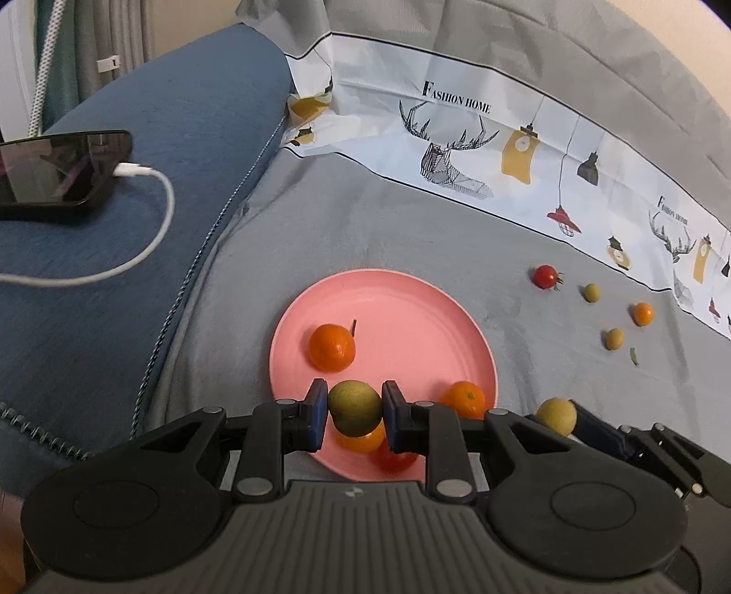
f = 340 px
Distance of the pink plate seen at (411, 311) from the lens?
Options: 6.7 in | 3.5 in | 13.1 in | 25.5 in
13.1 in
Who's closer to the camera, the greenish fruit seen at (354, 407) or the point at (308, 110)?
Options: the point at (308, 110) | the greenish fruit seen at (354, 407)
the greenish fruit seen at (354, 407)
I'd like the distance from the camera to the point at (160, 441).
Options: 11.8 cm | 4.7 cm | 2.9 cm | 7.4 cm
7.4 cm
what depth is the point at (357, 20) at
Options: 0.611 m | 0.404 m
0.404 m
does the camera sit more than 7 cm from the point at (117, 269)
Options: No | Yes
Yes
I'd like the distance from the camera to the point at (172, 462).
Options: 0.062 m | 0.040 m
0.062 m
